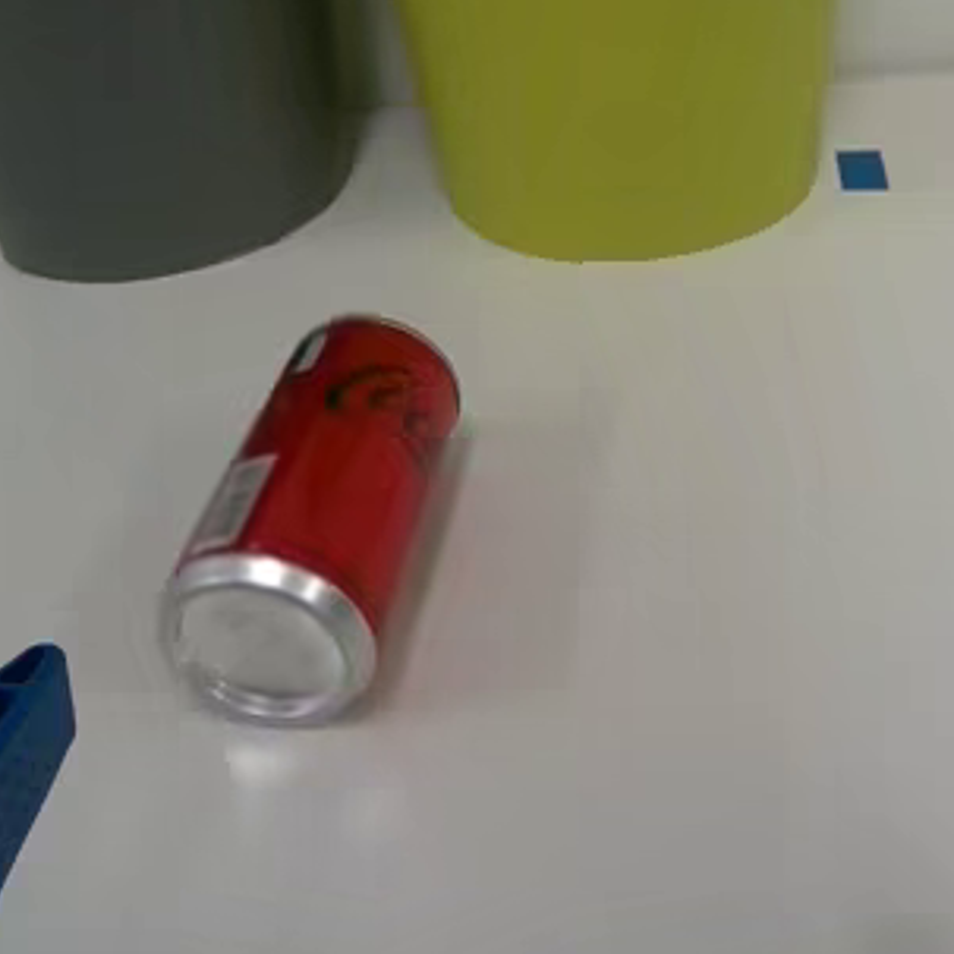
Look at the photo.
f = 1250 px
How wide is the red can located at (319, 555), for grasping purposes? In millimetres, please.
I'd put it at 52 millimetres.

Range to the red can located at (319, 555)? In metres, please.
Approximately 0.278 metres.

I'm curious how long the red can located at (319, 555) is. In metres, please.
About 0.113 metres, I think.

